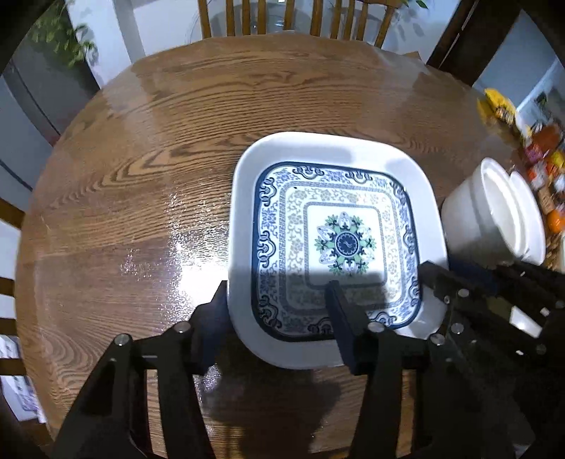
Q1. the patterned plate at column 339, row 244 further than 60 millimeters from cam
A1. Yes

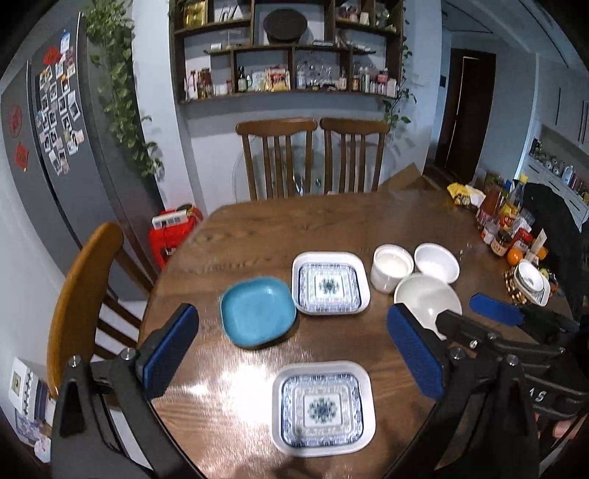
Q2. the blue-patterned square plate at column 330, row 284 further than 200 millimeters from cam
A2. Yes

